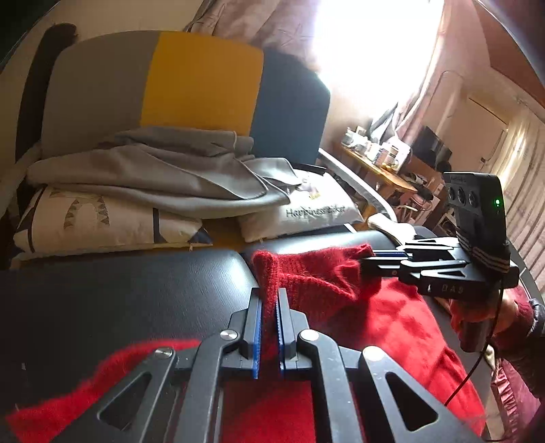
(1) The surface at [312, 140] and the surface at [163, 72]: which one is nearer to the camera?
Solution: The surface at [163, 72] is closer.
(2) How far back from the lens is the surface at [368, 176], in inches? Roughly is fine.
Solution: Looks like 45 inches.
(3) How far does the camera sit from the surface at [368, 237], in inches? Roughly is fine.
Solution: The surface at [368, 237] sits about 17 inches away.
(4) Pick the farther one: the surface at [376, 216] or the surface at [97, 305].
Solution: The surface at [376, 216] is more distant.
